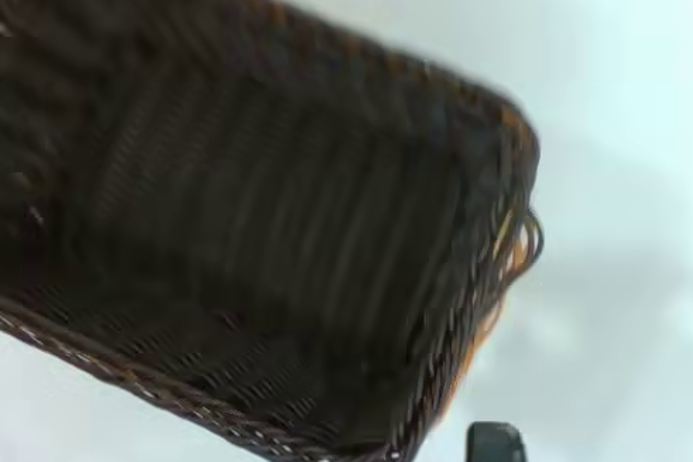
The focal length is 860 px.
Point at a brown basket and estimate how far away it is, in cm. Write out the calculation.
Position in the image: (498, 269)
Endpoints: (137, 394), (310, 14)
Size in pixels = sqrt((310 - 137)**2 + (394 - 14)**2) = 418 px
Physical size ~ 20.8 cm
Depth = focal length * physical size / size in pixels = 860 * 20.8 / 418 = 42.8 cm
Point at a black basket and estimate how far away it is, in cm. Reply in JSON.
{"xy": [237, 214], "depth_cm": 53.0}
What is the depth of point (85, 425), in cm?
56.1
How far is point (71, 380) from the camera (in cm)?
56.2
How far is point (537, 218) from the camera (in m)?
0.530
